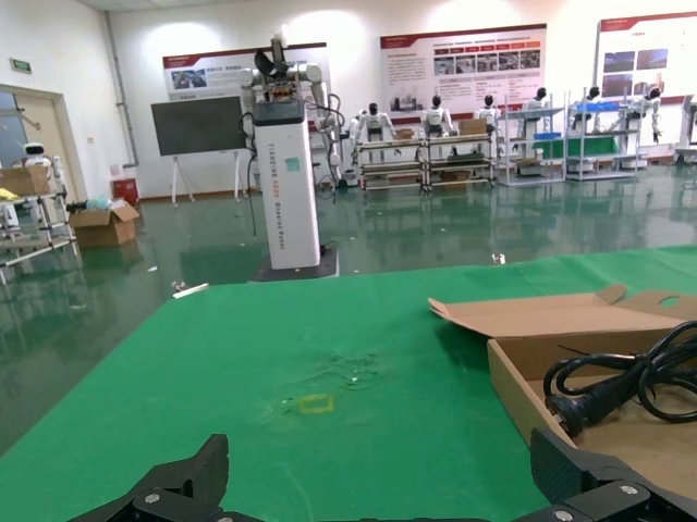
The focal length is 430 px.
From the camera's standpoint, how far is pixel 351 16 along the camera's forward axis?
238.26 inches

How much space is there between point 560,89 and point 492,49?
114.6 cm

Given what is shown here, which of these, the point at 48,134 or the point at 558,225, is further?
the point at 48,134

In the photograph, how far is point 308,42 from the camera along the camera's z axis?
6.098 m

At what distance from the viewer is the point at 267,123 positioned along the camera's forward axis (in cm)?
261.7

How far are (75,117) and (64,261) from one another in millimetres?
2710

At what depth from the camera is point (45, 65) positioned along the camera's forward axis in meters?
5.274

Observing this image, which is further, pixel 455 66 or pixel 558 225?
pixel 455 66

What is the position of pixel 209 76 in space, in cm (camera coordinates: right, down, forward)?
(-197.8, -265.6, 618.2)

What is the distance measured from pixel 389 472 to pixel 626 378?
258 millimetres

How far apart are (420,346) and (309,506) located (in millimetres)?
297

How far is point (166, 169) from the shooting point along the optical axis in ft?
21.821

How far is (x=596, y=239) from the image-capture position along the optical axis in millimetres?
3397

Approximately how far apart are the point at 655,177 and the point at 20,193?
7.255 meters

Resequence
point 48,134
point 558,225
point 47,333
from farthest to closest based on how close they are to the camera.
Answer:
point 48,134, point 558,225, point 47,333

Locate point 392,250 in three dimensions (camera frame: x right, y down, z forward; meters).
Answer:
(0.391, -0.069, 3.563)

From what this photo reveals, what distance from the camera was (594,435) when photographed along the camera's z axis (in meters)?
0.410

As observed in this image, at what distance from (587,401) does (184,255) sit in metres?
4.004

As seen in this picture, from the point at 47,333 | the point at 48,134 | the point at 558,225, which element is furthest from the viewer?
the point at 48,134

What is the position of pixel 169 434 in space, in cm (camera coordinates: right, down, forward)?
(-19.7, 19.7, 47.5)

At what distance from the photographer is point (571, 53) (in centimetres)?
607.2

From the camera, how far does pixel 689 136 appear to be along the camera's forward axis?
5.889 meters
